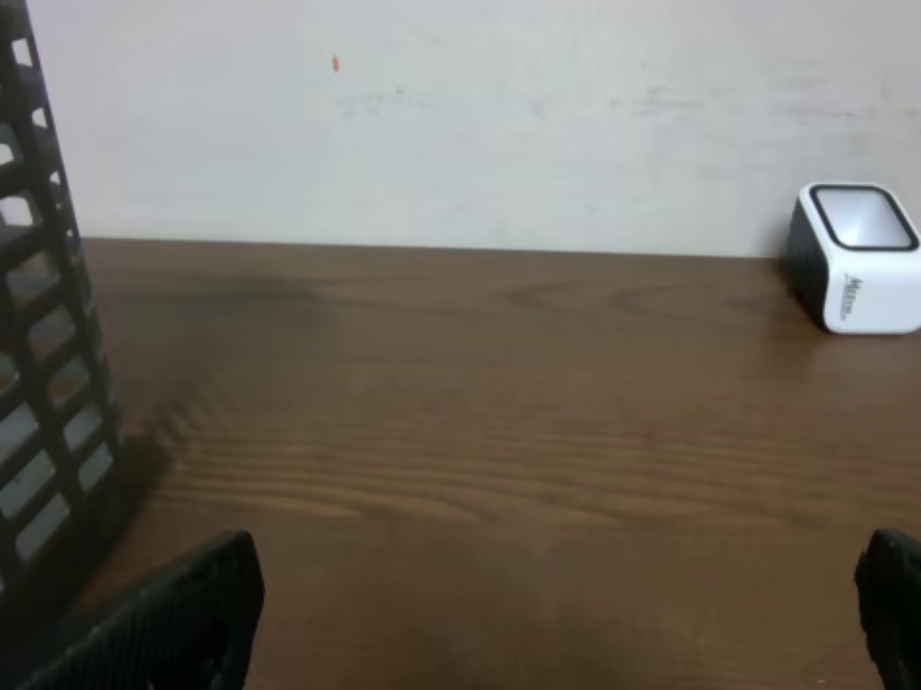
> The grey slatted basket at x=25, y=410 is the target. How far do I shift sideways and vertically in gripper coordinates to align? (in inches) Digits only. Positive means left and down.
[7.9, 2.1]
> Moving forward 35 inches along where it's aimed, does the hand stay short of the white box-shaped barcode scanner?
no
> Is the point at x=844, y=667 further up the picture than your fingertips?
no
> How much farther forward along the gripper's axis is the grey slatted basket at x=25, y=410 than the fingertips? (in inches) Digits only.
5.1
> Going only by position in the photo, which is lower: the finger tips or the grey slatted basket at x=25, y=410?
the finger tips
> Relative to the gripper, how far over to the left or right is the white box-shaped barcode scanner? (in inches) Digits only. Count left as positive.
-9.0
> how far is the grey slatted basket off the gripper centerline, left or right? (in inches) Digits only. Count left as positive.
7.9
